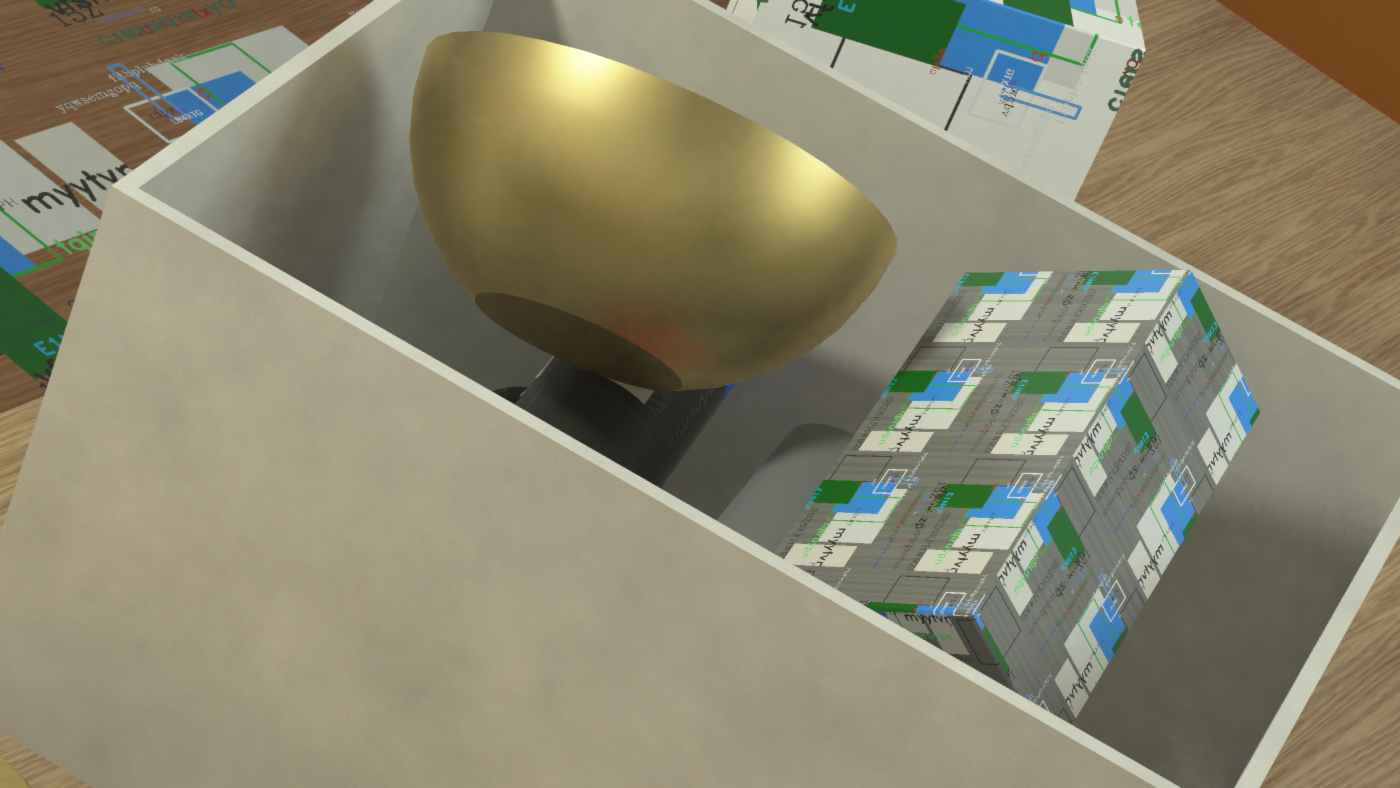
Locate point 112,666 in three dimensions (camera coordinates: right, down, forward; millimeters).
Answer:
(-196, 91, 1312)

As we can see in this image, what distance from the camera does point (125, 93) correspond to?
293.8 centimetres

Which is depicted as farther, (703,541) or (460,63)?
(460,63)

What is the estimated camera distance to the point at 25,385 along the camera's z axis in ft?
8.568

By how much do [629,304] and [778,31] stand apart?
1.016 feet

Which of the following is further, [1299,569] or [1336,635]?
[1299,569]

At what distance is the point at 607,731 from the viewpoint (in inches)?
48.85

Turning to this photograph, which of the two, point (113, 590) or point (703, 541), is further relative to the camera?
point (113, 590)

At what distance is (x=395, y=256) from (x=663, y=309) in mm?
272

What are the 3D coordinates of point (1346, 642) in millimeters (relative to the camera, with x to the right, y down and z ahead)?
(277, 106, 1680)

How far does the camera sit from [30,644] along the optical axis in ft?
4.338

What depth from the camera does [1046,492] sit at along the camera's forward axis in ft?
4.131

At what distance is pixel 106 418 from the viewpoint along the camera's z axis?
1269 millimetres

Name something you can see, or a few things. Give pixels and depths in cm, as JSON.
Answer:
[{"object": "box", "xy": [1033, 472], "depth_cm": 127.1}]

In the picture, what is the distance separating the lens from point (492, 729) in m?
1.259

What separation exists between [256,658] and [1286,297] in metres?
0.766

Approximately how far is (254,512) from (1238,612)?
1.341 feet

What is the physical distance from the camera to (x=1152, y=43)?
207.6cm
